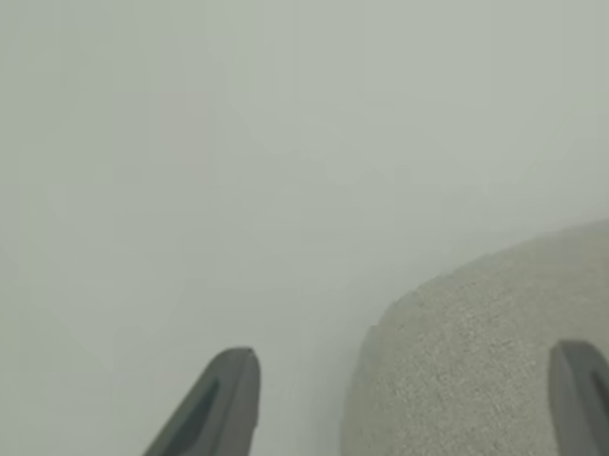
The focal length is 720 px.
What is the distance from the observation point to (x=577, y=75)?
1.729ft

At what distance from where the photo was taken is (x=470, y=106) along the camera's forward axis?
0.53 meters

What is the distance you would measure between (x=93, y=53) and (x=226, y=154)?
104 mm

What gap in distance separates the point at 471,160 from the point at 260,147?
0.16 m

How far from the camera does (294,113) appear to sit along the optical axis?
518mm

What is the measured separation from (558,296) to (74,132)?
0.33 metres

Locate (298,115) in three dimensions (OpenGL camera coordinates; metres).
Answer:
(-0.003, 0.078, -0.518)

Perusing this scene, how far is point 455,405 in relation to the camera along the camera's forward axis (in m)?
0.32

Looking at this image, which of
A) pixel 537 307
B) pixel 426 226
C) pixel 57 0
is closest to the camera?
pixel 537 307

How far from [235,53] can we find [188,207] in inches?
4.54

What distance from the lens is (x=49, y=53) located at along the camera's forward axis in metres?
0.48

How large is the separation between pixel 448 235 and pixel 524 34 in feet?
0.53

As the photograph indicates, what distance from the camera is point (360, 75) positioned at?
1.675 feet

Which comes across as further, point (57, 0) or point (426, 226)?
point (426, 226)

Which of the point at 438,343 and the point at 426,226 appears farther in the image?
the point at 426,226

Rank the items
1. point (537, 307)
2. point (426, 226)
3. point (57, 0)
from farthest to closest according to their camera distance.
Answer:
point (426, 226) → point (57, 0) → point (537, 307)

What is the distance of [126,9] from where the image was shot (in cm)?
47.8

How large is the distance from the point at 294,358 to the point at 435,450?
0.32 m

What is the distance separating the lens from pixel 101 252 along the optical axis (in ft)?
1.80

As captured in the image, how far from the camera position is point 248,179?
53.5 cm

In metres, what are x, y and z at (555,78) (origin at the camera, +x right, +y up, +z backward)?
(0.184, 0.111, -0.527)

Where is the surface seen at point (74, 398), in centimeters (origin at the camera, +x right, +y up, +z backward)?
(-18.5, -13.8, -60.0)

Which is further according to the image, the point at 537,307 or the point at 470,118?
the point at 470,118
